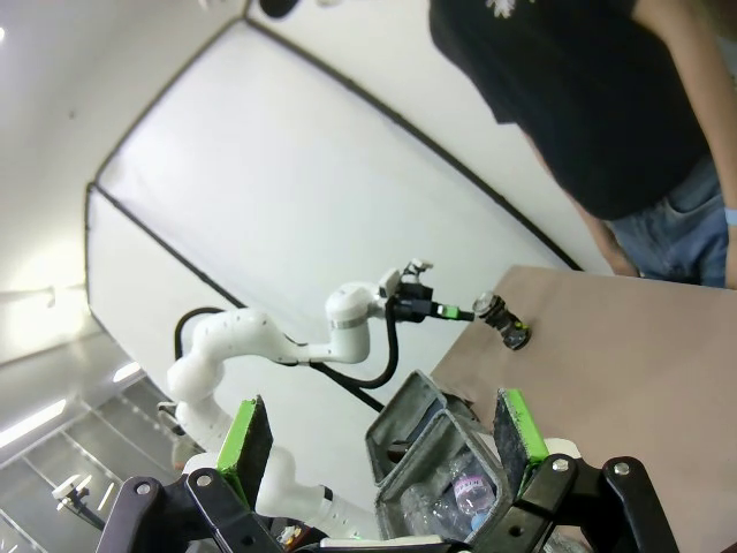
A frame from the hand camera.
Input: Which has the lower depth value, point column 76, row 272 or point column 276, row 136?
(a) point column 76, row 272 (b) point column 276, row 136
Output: b
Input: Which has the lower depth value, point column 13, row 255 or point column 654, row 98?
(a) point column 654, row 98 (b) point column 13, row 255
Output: a
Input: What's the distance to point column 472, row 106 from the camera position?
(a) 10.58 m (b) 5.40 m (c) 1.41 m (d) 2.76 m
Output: c
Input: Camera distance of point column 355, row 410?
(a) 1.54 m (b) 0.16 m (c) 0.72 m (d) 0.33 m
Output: a
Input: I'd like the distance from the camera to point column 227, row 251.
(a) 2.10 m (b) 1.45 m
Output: b
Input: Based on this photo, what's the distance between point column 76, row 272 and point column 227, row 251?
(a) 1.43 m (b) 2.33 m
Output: a
